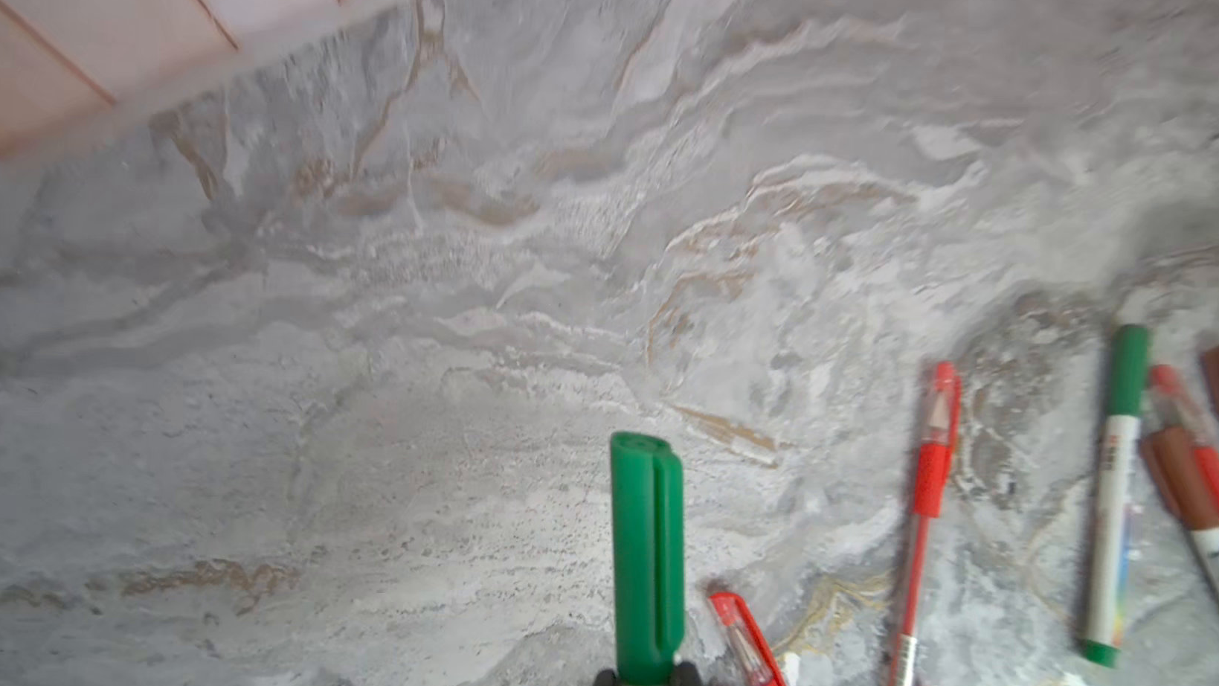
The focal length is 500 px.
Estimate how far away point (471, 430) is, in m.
0.220
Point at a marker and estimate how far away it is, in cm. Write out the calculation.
Location: (1132, 339)
Endpoints: (1100, 663), (1130, 324)
Span in the image = √((1130 - 1100)² + (663 - 324)²) = 340 px
Physical span ≈ 13.9 cm
Distance = focal length × physical span / span in the image = 500 × 13.9 / 340 = 20.4 cm
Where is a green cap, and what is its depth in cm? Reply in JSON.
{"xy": [646, 472], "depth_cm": 7.7}
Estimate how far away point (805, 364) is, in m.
0.229
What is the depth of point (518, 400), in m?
0.223
